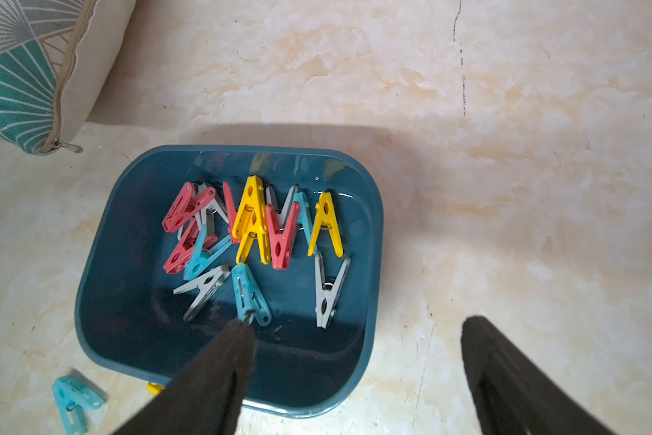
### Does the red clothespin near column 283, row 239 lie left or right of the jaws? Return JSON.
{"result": "left"}

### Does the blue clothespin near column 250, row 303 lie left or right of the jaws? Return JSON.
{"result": "left"}

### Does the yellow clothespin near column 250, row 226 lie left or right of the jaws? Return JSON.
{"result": "left"}

